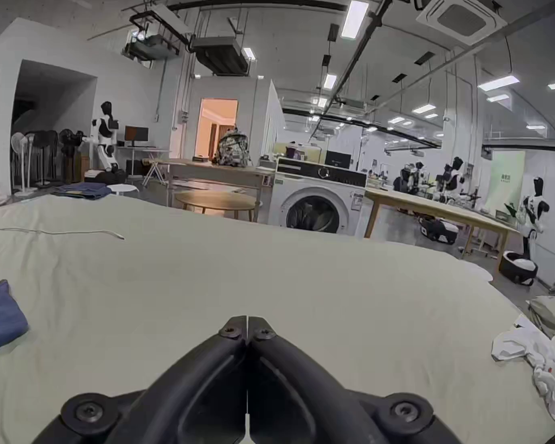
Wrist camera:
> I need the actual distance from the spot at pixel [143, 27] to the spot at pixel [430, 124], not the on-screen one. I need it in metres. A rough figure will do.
~9.6 m
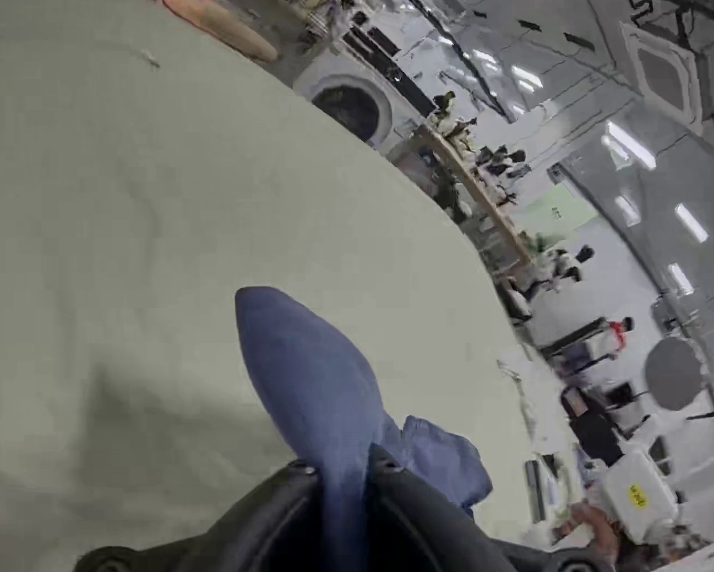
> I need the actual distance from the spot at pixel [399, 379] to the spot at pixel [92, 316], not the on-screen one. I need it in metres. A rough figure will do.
~0.4 m
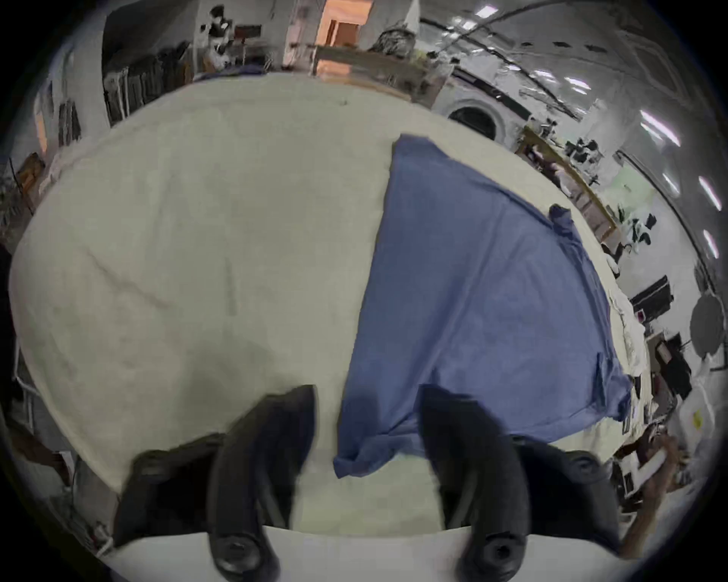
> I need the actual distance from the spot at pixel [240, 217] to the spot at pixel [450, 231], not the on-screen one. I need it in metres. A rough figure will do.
~0.2 m
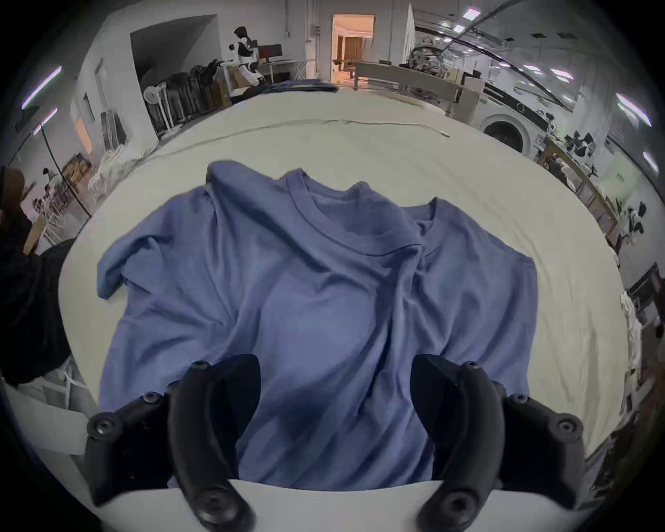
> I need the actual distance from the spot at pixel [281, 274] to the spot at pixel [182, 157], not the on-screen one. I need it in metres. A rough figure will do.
~0.3 m
